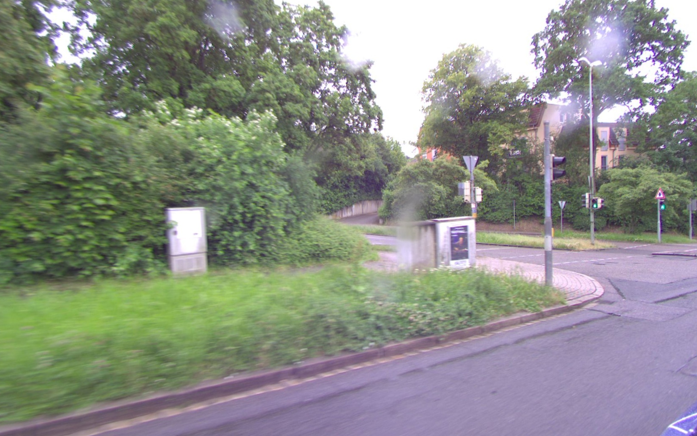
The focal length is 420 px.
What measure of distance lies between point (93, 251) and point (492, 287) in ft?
23.9

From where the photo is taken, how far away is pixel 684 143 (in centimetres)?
4357

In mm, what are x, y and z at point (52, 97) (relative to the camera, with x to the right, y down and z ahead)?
(-5259, -2058, 7420)

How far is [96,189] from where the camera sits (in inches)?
304

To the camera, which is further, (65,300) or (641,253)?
(641,253)

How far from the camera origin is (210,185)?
9538 mm

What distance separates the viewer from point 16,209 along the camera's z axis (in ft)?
23.9

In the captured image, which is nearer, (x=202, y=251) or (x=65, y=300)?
(x=65, y=300)

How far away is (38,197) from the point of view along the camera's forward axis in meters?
7.44

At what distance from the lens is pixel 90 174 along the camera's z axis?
789cm

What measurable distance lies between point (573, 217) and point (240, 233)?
132ft

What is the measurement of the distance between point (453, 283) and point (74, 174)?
22.5 ft

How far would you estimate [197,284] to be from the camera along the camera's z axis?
222 inches

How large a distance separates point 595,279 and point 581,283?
116 centimetres

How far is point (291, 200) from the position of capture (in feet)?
40.2

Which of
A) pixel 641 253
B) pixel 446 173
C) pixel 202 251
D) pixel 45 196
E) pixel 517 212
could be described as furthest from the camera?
pixel 517 212

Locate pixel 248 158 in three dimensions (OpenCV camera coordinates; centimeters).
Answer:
(-251, -143, 1049)

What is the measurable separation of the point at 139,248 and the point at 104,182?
1.38 metres

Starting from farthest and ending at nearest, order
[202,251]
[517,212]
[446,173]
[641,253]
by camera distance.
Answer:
[517,212] → [446,173] → [641,253] → [202,251]

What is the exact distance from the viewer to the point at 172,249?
29.1 feet

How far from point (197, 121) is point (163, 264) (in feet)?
11.9

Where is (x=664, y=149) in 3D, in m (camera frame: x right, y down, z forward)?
(33.14, -6.87, 44.11)

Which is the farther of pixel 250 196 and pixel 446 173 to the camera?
pixel 446 173
